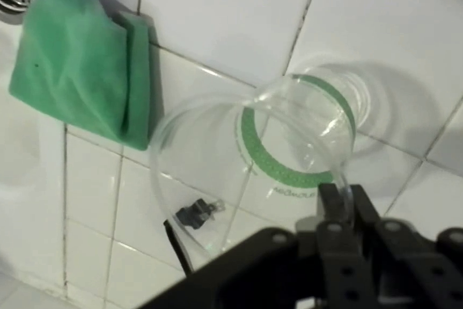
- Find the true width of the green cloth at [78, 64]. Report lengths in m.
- ~0.102 m.
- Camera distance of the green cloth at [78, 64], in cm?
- ~27.5 cm.
